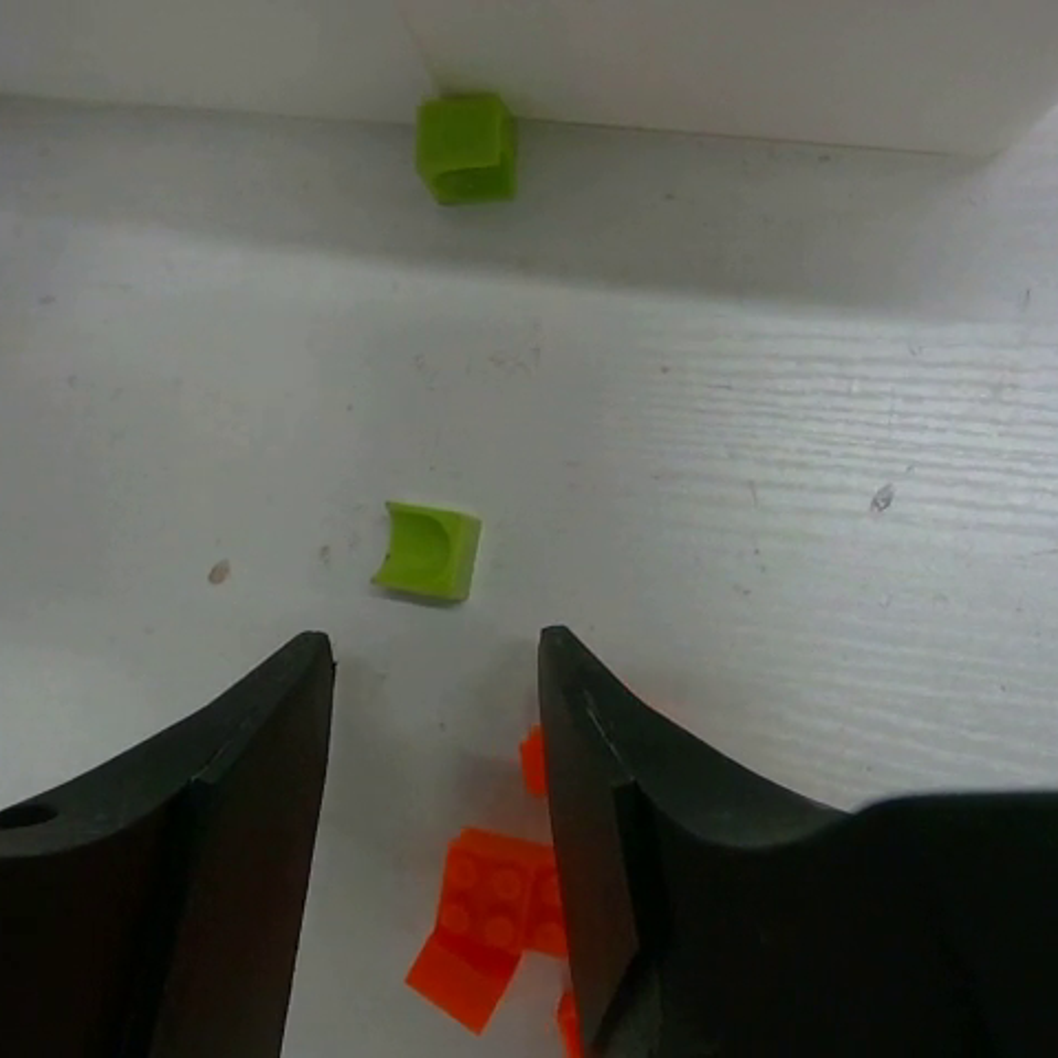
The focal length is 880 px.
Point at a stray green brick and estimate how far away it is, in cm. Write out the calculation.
Pixel: (463, 131)
Edge pixels: (466, 98), (466, 203)
Apparent span = 203 - 98 = 105 px
True span ≈ 1.9 cm
Distance from the camera = focal length · true span / apparent span = 880 · 1.9 / 105 = 15.9 cm
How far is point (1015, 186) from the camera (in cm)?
15.0
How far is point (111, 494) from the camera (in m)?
0.192
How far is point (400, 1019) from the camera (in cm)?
16.7
